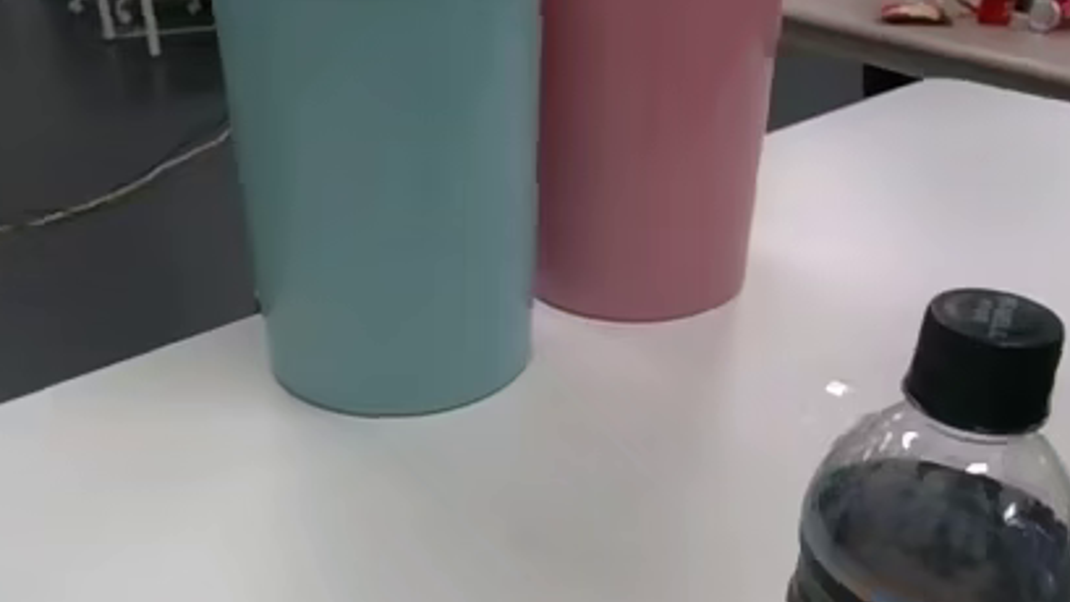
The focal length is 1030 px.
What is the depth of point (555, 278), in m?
0.623
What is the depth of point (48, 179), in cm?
331.1
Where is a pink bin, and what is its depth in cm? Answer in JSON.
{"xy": [652, 103], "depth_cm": 54.6}
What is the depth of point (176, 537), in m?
0.452
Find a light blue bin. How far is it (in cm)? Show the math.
Location: (383, 171)
Endpoints: (240, 172), (535, 160)
Span in pixels = sqrt((535 - 240)^2 + (172 - 160)^2) = 295 px
Actual span ≈ 14.4 cm
Depth = focal length * actual span / span in pixels = 1030 * 14.4 / 295 = 50.3 cm
